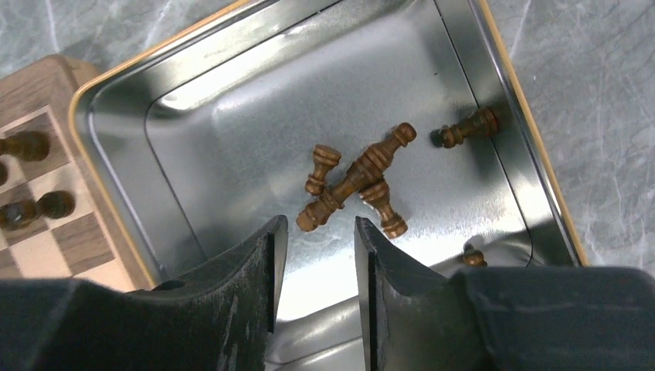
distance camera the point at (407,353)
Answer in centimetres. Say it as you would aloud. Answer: six centimetres
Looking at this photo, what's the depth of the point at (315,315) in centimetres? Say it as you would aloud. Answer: twenty-one centimetres
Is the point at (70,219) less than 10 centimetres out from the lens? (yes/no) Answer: no
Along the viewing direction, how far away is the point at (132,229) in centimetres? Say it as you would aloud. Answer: sixteen centimetres
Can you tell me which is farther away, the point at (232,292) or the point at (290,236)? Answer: the point at (290,236)
